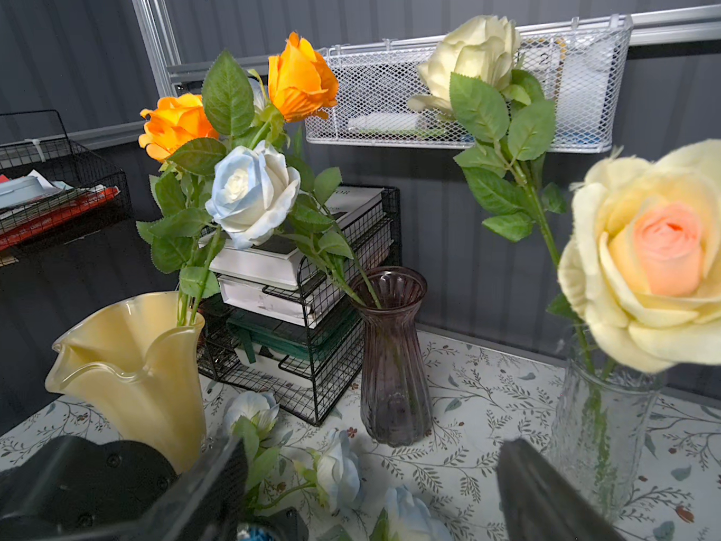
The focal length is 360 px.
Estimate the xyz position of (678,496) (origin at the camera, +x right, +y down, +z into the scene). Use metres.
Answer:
(0.364, 0.239, 0.400)

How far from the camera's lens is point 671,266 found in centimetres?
12.2

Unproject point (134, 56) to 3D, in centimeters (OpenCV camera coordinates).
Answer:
(-45.0, -40.0, 71.0)

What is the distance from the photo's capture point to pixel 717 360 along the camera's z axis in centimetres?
10.9

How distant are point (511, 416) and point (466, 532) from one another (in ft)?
0.554

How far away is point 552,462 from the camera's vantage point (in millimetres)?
392

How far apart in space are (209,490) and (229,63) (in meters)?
0.303

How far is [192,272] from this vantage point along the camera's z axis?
374mm

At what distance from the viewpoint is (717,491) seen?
1.309 ft

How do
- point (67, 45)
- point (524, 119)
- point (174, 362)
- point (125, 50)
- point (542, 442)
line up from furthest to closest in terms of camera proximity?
point (125, 50) > point (67, 45) > point (542, 442) > point (174, 362) > point (524, 119)

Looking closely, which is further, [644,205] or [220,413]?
[220,413]

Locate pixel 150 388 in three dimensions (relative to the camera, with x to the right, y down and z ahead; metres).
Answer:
(-0.206, 0.107, 0.365)

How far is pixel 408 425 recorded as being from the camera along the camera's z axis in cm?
46.8

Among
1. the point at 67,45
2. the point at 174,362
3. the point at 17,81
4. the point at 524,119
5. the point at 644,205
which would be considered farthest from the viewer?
the point at 67,45

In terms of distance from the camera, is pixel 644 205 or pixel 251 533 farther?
pixel 251 533

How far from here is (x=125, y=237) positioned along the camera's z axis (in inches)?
29.63

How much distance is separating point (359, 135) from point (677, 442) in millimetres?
563

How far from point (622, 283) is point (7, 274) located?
82.6 centimetres

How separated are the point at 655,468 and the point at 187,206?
599 millimetres

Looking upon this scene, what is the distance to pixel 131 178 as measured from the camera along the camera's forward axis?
2.443 feet

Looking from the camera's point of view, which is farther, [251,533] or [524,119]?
[524,119]

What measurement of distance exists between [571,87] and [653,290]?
30.1cm

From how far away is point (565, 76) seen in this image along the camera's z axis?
1.121 ft
